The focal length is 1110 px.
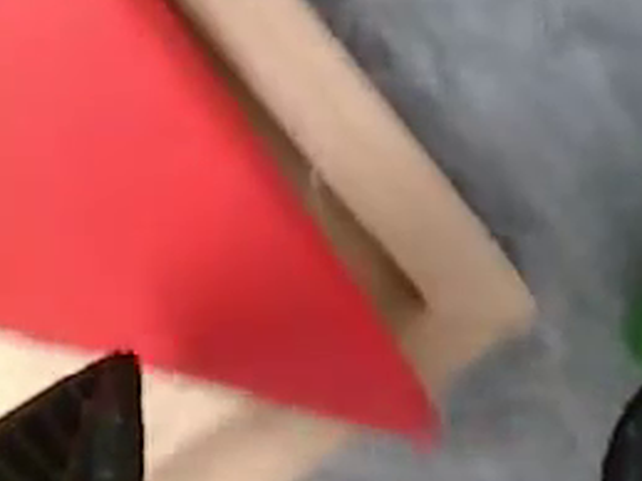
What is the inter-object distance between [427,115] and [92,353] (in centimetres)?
5.1

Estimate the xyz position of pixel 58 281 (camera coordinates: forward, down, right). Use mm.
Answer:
(132, 5, -31)

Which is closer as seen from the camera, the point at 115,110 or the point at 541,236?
the point at 115,110

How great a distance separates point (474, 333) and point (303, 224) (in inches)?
1.15

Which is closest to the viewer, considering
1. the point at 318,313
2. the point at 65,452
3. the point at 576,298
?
the point at 65,452

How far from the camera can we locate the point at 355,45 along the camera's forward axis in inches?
5.40

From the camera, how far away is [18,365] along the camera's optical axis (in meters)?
0.147

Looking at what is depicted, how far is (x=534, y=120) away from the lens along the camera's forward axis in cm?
14.3

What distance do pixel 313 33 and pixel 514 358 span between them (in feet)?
0.187

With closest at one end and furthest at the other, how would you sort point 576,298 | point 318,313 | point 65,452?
point 65,452 → point 318,313 → point 576,298

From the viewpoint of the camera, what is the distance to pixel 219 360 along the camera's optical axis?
13.6 cm

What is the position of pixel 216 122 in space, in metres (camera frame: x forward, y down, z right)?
(0.124, -0.013, -0.012)

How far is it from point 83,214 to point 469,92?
5.0cm

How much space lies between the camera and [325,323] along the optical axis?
0.438 ft

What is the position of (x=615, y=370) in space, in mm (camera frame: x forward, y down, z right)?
(159, 18, 41)

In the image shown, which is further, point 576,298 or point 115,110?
point 576,298

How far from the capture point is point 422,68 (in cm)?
13.9

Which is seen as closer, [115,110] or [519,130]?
[115,110]

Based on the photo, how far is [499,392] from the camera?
6.26 inches

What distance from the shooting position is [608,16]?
139 mm

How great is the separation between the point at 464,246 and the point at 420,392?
1.9cm

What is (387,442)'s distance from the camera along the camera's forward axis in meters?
0.161
